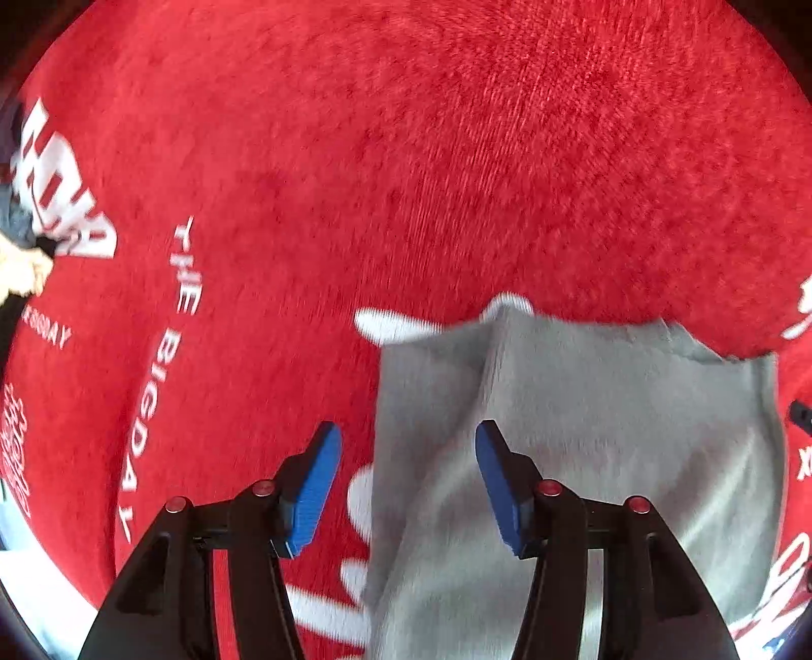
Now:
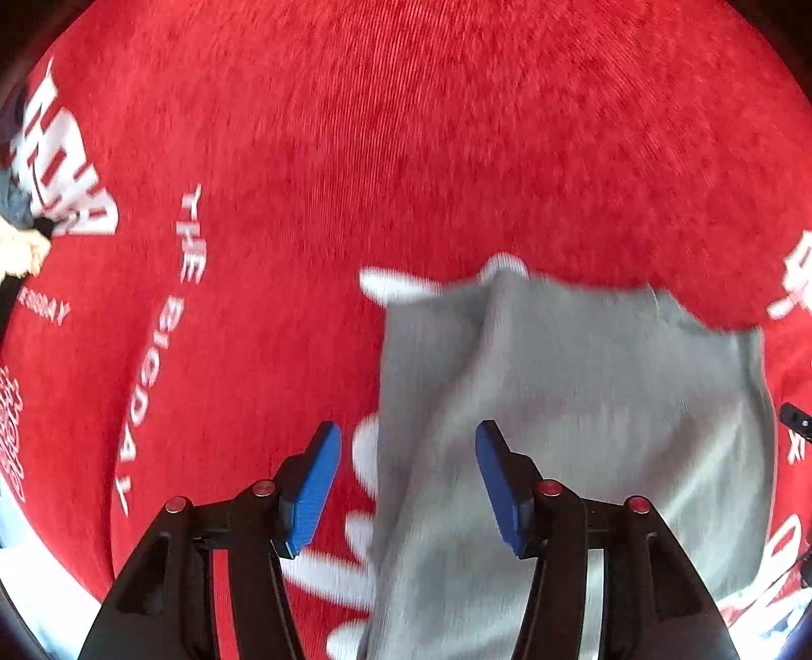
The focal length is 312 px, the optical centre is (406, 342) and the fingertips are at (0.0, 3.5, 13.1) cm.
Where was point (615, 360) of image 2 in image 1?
[624, 396]
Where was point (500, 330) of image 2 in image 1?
[502, 367]
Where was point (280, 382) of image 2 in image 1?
[276, 419]
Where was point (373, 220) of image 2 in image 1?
[366, 256]
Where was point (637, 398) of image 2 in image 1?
[646, 435]
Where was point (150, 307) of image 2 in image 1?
[148, 335]
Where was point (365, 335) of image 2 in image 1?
[360, 376]
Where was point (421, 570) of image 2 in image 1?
[413, 619]
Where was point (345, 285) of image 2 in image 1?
[340, 323]
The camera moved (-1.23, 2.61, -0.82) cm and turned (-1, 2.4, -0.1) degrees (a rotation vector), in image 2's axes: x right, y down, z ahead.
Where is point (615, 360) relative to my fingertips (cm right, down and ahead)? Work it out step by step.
Match in image 1: (624, 396)
Lens distortion: too large to triangulate
Estimated depth ≈ 17.6 cm
Right of the camera ≈ 14.0 cm
Down from the camera ≈ 1.2 cm
Offset = (right, down, depth) − fingertips = (14.0, 1.2, 17.6) − (0.0, 3.5, 13.1) = (14.0, -2.3, 4.5) cm
Between the fingers? no
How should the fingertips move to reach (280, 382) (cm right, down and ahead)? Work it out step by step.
Match in image 1: (276, 419)
Lens distortion: too large to triangulate
Estimated depth ≈ 20.1 cm
Right of the camera ≈ -8.6 cm
Down from the camera ≈ 2.7 cm
Offset = (right, down, depth) − fingertips = (-8.6, 2.7, 20.1) − (0.0, 3.5, 13.1) = (-8.6, -0.8, 7.0) cm
Between the fingers? no
